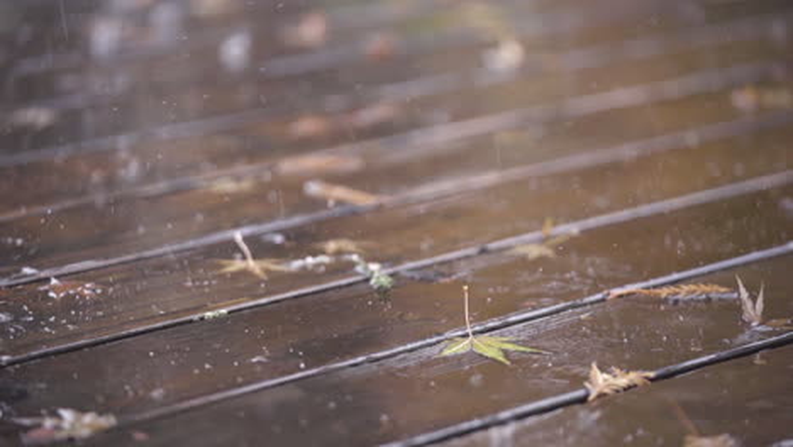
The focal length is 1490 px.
depth from camera for the green maple leaf at (x=487, y=347)
In m, please. The depth of the green maple leaf at (x=487, y=347) is 0.83 m.
How far is the spot at pixel (x=748, y=246) from where the picture was taken, in m? The estimated depth of the spot at pixel (x=748, y=246) from the camera is 0.94 m.
What is the distance between the camera and the spot at pixel (x=175, y=292), in m? The distance between the camera and the spot at pixel (x=175, y=292) comes out to 0.92 m.
What's the range from the camera to the spot at pixel (x=753, y=271), in m? The spot at pixel (x=753, y=271) appears at a camera distance of 0.91 m.
